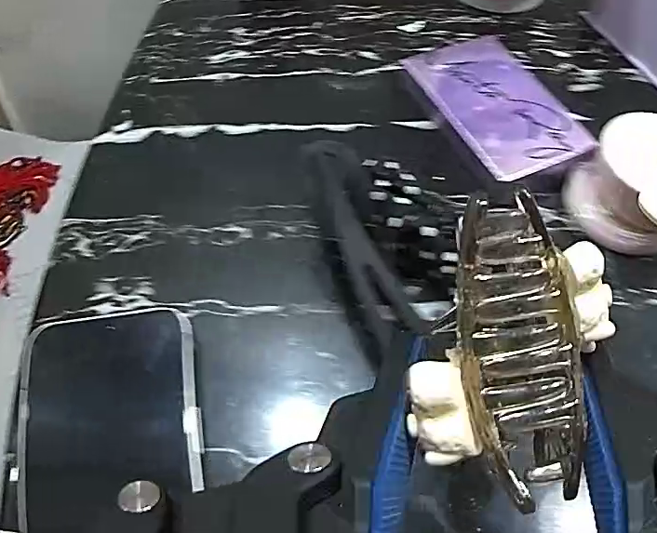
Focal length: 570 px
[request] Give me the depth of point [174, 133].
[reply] Around 0.268 m.
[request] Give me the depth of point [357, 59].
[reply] Around 0.285 m.
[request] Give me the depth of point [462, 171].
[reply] Around 0.234 m.
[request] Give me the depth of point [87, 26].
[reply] Around 0.665 m.
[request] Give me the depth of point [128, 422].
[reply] Around 0.181 m.
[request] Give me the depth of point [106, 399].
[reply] Around 0.186 m.
